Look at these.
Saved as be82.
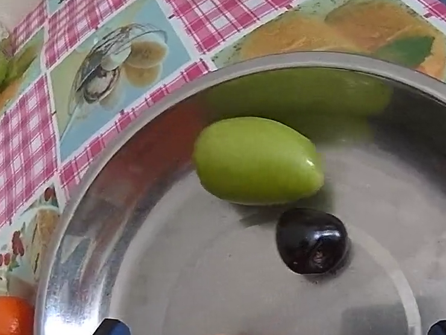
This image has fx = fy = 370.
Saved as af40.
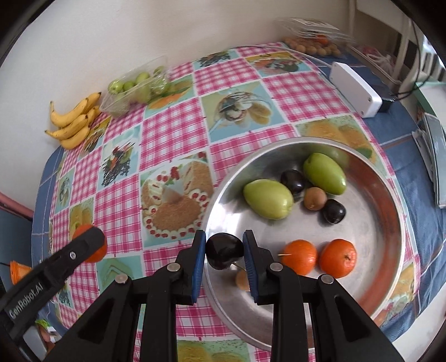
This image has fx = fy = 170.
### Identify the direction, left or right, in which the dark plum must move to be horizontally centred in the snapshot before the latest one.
left

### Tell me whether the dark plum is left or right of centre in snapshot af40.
right

